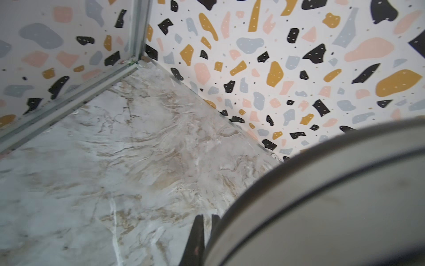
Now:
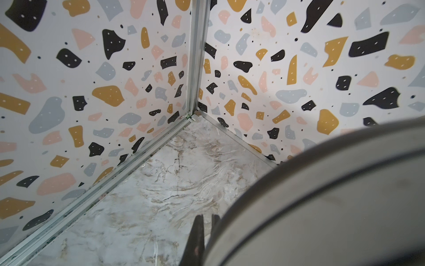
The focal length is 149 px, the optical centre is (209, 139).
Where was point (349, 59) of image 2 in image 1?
[301, 11]
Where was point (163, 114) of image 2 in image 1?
[97, 47]
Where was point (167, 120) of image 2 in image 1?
[103, 60]
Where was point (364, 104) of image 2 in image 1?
[303, 58]
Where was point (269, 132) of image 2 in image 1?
[225, 86]
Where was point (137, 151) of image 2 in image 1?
[58, 98]
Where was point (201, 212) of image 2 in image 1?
[163, 162]
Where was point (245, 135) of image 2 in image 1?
[201, 89]
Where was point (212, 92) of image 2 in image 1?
[165, 32]
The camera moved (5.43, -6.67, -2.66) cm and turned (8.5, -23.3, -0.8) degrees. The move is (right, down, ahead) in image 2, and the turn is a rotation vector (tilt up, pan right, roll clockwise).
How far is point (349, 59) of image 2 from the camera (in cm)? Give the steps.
In image 1: (301, 11)
Lens distortion: small, but non-square pixels can throw off triangulation
Estimated depth ≈ 26.3 cm
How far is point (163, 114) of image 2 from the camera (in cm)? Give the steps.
In image 1: (97, 47)
Lens distortion: small, but non-square pixels can throw off triangulation
Estimated depth ≈ 47.9 cm
